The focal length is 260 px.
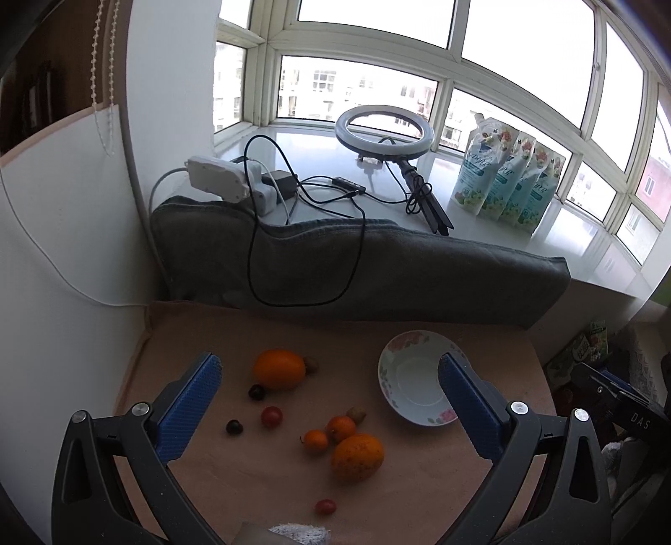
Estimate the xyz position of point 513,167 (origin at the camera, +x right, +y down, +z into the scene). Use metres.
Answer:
(0.337, -0.204, 0.349)

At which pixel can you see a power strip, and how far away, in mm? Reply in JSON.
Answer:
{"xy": [218, 176], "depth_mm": 271}

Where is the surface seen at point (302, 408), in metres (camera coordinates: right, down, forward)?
(-0.034, 0.166, 0.302)

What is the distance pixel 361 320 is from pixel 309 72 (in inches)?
31.60

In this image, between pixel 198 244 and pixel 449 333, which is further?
pixel 449 333

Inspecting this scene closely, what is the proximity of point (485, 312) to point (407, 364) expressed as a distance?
0.610ft

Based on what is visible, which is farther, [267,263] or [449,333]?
[449,333]

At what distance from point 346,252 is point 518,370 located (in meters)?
0.405

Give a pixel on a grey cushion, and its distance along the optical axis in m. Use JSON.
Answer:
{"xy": [378, 273], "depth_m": 0.329}

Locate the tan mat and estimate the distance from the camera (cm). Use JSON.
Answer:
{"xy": [252, 474], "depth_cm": 22.6}

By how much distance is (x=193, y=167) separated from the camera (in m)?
0.279

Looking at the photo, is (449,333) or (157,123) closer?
(157,123)

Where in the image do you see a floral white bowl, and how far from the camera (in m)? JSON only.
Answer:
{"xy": [415, 377], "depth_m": 0.349}

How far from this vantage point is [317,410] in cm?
30.3

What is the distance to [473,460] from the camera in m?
0.252

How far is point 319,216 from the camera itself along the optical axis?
305 mm

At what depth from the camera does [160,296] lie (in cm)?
38.6

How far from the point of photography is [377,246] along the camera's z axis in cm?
31.1

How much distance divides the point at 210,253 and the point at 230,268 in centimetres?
3.4

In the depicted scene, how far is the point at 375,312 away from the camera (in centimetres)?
37.8

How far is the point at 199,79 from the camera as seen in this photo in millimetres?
305

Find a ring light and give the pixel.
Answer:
(384, 132)
